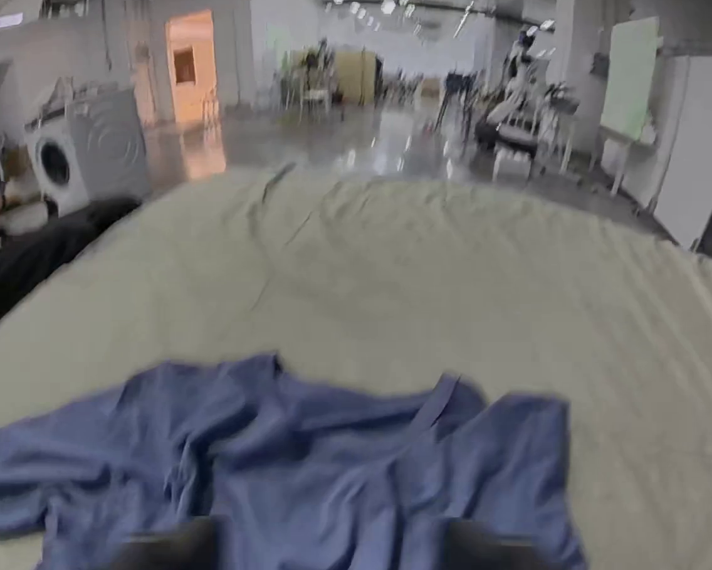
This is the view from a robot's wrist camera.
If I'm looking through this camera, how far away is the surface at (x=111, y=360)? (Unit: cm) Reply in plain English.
The distance from the camera to the surface at (x=111, y=360) is 34.0 centimetres.
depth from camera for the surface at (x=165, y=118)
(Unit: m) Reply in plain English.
The camera sees the surface at (x=165, y=118) at a depth of 6.201 metres.
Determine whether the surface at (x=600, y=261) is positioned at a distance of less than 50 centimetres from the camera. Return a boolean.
False
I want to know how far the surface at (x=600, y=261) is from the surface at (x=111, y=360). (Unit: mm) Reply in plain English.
The segment joining the surface at (x=600, y=261) and the surface at (x=111, y=360) has a length of 807 millimetres.
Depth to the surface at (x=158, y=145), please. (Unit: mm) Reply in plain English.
In camera coordinates, the surface at (x=158, y=145) has a depth of 4430 millimetres.
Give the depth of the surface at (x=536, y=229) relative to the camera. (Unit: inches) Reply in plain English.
The depth of the surface at (x=536, y=229) is 26.7 inches.
